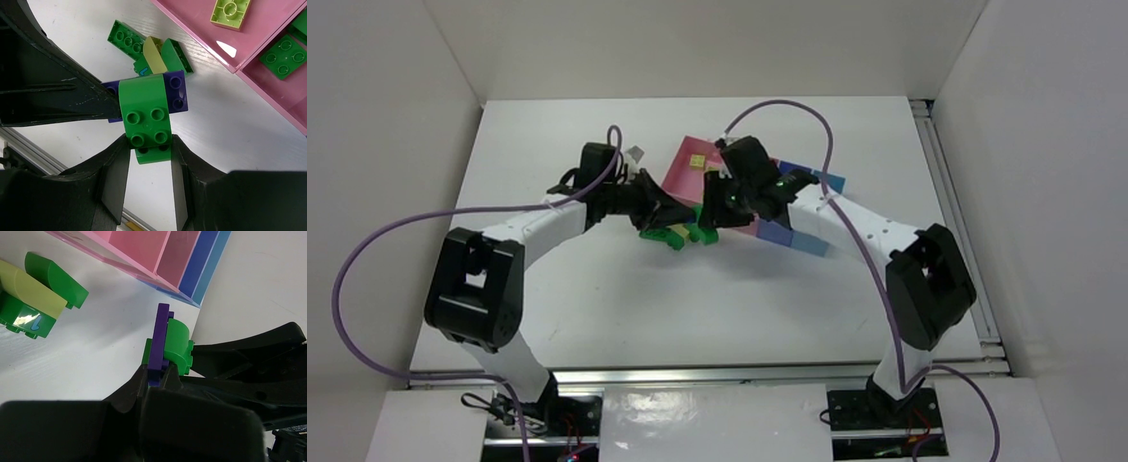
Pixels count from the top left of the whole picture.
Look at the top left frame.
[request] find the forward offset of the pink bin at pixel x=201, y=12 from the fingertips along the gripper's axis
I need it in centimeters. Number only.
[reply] 15.2
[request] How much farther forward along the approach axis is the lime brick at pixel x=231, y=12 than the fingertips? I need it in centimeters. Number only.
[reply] 12.5
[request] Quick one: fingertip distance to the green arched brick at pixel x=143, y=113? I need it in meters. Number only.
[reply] 0.031
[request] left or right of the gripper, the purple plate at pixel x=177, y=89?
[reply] right
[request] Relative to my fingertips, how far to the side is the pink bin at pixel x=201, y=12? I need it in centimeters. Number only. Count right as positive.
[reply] +5.7
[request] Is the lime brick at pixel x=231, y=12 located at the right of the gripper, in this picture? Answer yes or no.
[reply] yes
